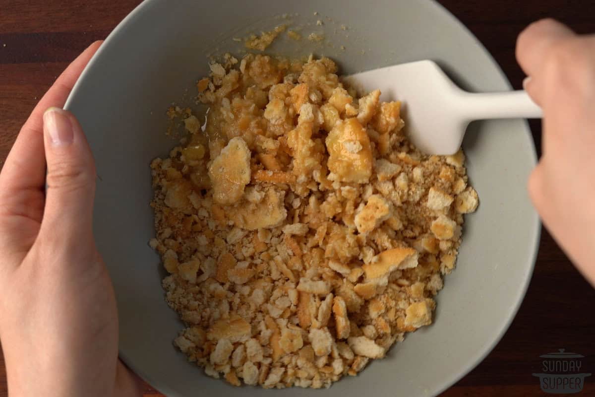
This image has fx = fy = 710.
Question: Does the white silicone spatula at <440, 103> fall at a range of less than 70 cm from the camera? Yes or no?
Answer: yes

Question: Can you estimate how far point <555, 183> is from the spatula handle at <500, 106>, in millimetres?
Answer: My estimate is 78 mm.

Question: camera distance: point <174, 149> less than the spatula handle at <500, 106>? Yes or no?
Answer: no

